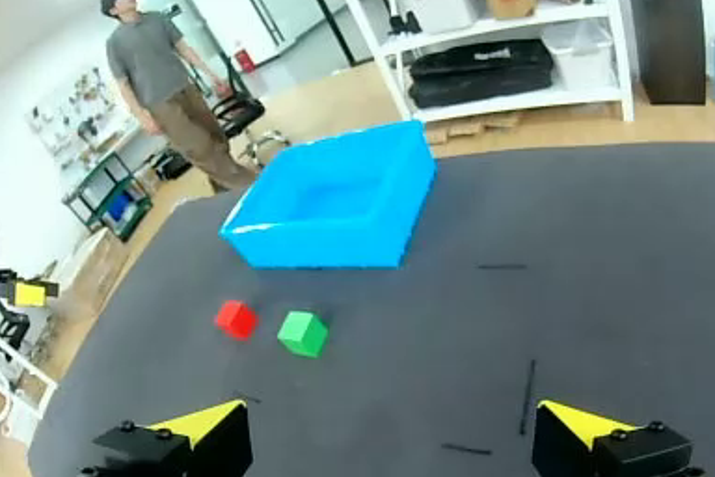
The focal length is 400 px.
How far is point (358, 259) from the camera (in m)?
0.401
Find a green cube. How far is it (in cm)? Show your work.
Position in the image: (304, 332)
Edge pixels: (283, 323), (325, 344)
Apparent size = √((325 − 283)² + (344 − 323)²) = 47 px
Real size ≈ 4.4 cm
Depth = focal length × real size / apparent size = 400 × 4.4 / 47 = 37.4 cm
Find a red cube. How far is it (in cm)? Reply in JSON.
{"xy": [237, 321], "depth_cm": 40.4}
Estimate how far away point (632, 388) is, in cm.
23.0
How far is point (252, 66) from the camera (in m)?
3.536
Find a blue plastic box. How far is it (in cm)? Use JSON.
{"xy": [337, 202], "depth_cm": 51.4}
